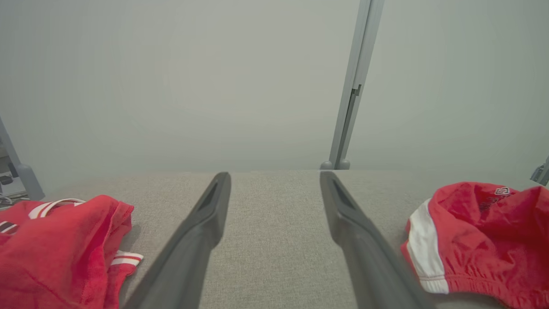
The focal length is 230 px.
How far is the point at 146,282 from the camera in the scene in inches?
2.27

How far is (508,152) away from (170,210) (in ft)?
4.179

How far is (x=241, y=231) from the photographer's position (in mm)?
294

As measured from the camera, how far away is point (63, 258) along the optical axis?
0.523 ft

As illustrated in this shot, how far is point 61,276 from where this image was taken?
0.151 metres

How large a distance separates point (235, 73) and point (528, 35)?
963 mm

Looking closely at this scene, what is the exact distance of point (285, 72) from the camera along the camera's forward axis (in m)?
0.651

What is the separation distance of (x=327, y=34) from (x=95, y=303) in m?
0.699

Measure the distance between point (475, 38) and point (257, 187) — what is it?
0.830 meters

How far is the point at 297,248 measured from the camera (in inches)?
10.71

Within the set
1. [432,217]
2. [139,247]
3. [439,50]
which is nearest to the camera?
[432,217]

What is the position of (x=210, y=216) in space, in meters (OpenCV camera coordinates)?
(-0.023, 0.022, 0.081)

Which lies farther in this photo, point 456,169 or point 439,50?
point 456,169

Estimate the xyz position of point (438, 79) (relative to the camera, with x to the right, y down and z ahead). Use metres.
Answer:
(0.538, -0.248, 0.719)

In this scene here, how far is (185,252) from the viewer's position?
67 millimetres

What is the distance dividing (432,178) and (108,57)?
828 mm

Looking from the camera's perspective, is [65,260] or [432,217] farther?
[432,217]

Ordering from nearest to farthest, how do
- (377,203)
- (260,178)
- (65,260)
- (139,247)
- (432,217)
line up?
(65,260) → (432,217) → (139,247) → (377,203) → (260,178)

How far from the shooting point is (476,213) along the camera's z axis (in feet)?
0.865

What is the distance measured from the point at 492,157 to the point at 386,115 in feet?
1.836

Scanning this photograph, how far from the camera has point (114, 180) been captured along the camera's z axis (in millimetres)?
412

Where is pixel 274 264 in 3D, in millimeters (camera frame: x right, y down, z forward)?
(0, 124, 250)

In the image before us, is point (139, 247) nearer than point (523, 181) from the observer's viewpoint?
Yes
